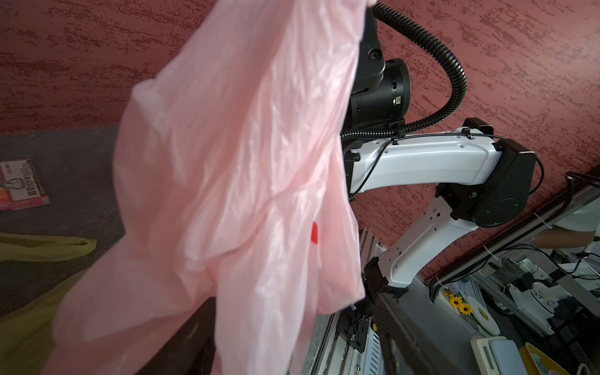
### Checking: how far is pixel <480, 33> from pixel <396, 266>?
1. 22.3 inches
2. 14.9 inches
1. 22.3 inches

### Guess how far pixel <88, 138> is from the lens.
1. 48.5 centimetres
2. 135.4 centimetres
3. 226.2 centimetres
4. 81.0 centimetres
1. 48.5 centimetres

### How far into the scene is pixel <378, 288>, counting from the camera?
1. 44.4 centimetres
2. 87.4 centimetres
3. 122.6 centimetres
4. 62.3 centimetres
1. 44.4 centimetres

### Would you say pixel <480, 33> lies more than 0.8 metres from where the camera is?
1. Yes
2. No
2. No

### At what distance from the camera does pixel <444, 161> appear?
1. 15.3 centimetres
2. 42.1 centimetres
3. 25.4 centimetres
3. 25.4 centimetres

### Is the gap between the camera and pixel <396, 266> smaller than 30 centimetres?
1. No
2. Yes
1. No

